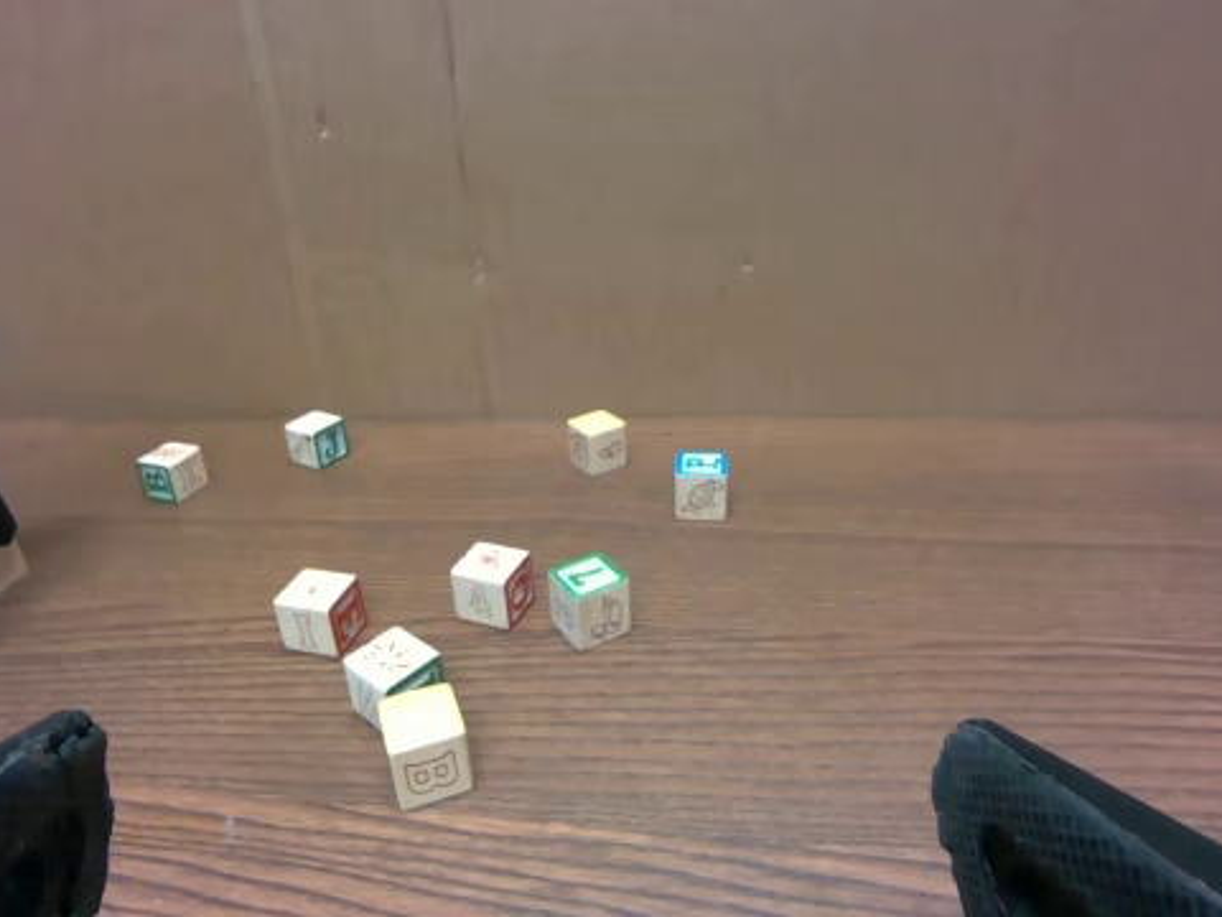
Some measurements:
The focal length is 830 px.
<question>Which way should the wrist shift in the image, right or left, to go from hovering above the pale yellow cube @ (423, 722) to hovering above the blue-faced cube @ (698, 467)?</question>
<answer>right</answer>
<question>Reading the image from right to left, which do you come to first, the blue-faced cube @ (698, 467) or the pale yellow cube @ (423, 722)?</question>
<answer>the blue-faced cube</answer>
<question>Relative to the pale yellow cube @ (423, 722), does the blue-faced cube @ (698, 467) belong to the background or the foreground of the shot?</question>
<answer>the background</answer>
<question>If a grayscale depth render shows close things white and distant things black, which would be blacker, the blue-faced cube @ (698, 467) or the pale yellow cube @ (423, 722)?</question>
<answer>the blue-faced cube</answer>
